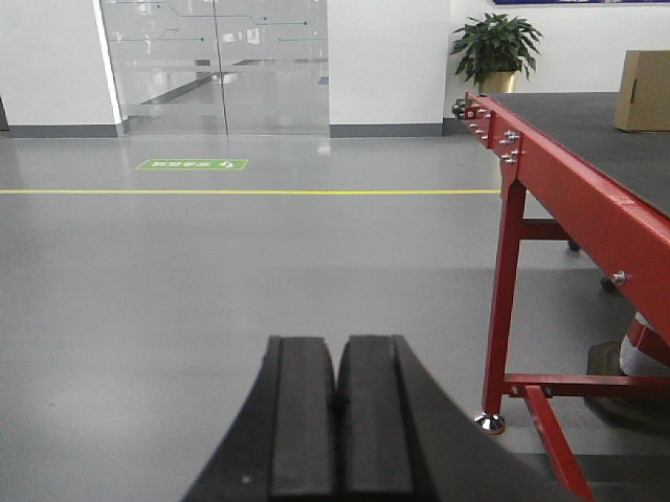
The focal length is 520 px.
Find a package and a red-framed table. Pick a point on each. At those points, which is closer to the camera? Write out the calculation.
Package: pixel (644, 88), depth ~ 104.0 cm
Red-framed table: pixel (565, 178), depth ~ 85.9 cm
Compare the depths: 85.9 < 104.0
Answer: red-framed table
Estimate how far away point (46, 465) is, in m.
1.25
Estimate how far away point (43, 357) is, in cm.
162.5
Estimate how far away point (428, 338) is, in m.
1.68
